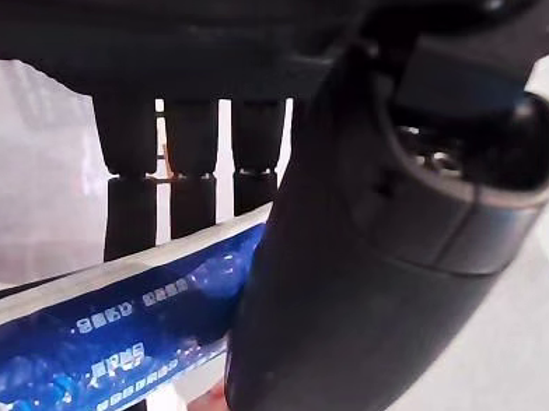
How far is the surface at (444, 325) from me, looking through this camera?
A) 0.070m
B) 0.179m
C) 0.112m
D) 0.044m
A
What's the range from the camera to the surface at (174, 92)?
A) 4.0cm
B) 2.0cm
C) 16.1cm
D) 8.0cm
D
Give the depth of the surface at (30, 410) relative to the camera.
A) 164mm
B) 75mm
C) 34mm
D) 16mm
B
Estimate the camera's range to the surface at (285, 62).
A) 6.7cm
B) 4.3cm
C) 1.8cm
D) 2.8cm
A
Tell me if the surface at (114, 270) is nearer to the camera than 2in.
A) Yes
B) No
B
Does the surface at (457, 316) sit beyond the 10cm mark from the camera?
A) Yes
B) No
B
